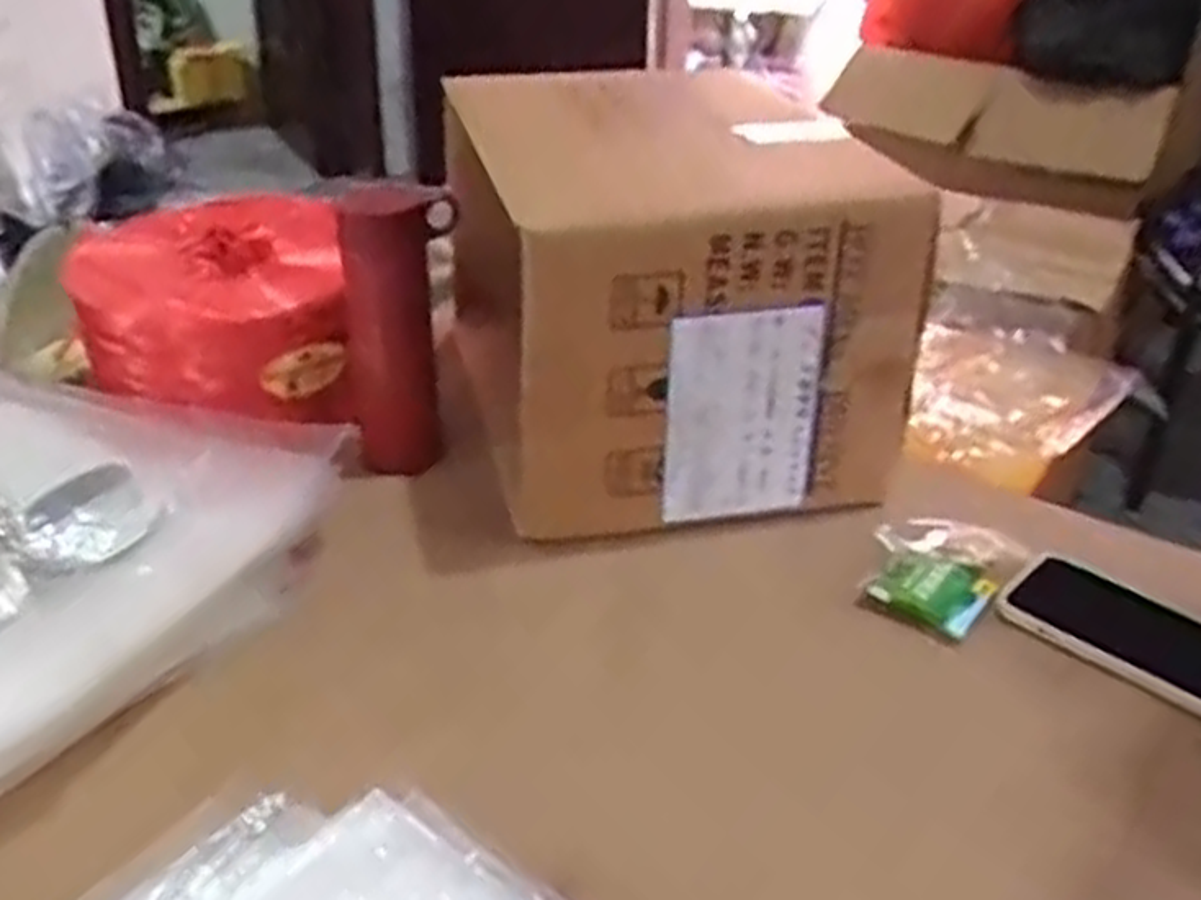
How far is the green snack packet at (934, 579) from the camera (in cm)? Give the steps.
Endpoints: (873, 534), (998, 588)
Physical size ≈ 9.4 cm
Size in the image = √((998 − 873)² + (588 − 534)²) = 136 px
Focal length ≈ 1180 px
Distance = focal length × physical size / size in the image = 1180 × 9.4 / 136 = 81.6 cm
